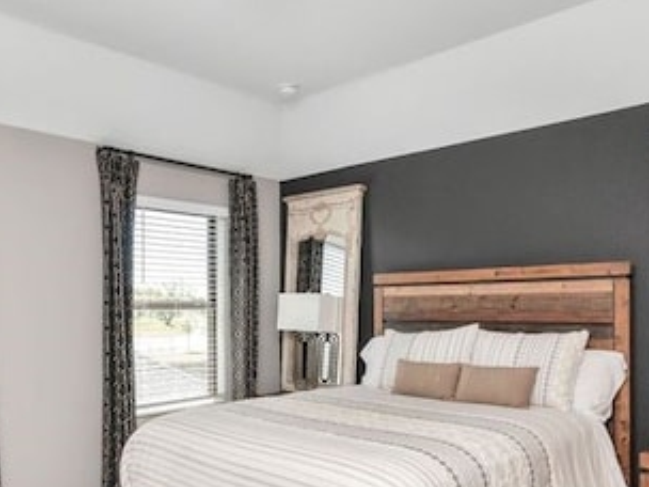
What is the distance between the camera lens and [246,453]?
7.91 ft

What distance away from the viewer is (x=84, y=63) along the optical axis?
363 cm

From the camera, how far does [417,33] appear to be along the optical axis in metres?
3.70

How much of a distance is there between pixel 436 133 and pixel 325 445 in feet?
8.46

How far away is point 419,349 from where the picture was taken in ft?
13.1

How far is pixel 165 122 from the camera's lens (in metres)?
4.22

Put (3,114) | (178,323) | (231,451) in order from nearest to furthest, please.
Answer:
(231,451), (3,114), (178,323)

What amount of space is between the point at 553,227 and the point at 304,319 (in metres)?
1.72

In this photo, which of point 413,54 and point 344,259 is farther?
point 344,259

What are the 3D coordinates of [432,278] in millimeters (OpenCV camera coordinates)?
(686, 248, 4352)

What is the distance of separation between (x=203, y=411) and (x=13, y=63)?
2078mm

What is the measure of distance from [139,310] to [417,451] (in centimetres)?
259

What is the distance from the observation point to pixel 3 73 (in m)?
3.36

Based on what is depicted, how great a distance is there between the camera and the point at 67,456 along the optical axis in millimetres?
3723

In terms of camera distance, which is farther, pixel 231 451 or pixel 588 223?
pixel 588 223

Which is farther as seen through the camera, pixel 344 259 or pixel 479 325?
pixel 344 259

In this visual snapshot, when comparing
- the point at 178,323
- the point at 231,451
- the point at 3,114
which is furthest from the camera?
the point at 178,323

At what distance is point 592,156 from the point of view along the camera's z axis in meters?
3.85

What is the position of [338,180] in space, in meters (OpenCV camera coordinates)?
(0.08, -0.46, 5.08)

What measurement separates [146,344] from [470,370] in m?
2.17

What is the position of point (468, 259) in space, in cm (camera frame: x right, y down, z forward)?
(90, 12, 430)

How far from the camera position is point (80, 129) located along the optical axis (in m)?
3.90

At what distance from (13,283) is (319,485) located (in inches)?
93.2
